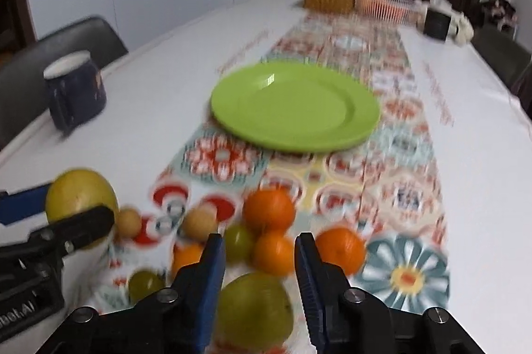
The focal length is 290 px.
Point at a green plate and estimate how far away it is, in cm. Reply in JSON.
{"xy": [293, 107], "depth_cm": 37.2}
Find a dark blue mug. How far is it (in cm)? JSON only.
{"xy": [78, 98], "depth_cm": 32.8}
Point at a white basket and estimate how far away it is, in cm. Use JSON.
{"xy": [383, 6], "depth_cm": 77.9}
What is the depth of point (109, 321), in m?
0.062
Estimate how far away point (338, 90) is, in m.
0.398
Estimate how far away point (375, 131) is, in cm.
34.3
